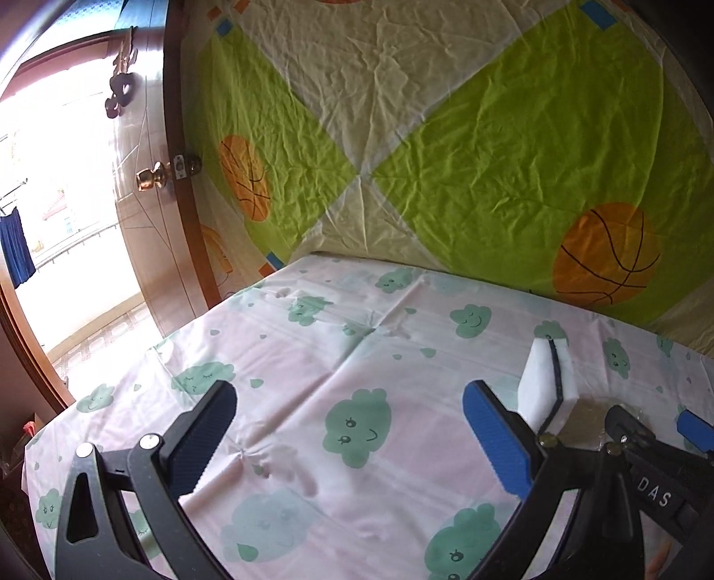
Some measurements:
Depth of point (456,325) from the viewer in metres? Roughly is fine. 0.27 m
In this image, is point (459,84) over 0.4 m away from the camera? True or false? False
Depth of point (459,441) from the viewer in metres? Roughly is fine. 0.16 m
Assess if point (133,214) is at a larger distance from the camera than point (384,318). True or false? True
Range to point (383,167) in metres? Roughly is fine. 0.30 m
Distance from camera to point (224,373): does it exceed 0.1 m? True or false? True
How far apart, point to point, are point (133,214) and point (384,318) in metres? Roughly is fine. 0.92 m
